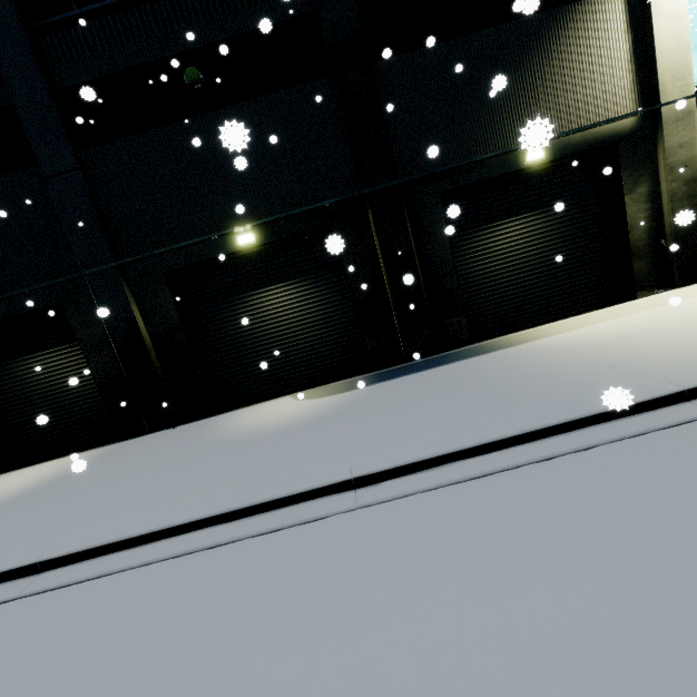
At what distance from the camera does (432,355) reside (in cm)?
1043

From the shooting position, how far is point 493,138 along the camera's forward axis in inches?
377

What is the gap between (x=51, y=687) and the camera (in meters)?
3.56

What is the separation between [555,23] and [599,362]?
8.85 metres

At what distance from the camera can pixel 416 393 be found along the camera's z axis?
786cm

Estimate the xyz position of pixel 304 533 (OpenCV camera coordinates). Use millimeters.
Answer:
(-589, 2474, 4757)

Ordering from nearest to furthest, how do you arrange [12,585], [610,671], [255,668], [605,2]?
1. [610,671]
2. [255,668]
3. [12,585]
4. [605,2]

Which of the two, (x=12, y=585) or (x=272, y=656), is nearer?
(x=272, y=656)

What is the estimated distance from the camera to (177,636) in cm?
373

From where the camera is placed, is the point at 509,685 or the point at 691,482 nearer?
the point at 509,685

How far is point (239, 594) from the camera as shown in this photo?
4.05 m

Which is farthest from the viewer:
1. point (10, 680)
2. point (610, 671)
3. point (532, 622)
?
point (10, 680)

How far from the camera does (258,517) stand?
17.3 ft

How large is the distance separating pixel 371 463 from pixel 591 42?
11933 millimetres

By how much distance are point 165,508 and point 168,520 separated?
569 millimetres

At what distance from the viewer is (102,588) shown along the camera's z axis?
15.8ft

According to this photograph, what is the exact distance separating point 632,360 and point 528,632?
5.65m

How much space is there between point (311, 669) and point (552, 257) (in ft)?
36.8

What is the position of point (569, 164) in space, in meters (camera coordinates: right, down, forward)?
(6.24, -5.21, 10.10)

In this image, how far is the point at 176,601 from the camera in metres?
4.21

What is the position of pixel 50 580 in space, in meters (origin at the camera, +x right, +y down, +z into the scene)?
(-4.34, 3.38, 5.16)

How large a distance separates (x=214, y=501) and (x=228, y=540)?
84cm

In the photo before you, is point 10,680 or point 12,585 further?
point 12,585
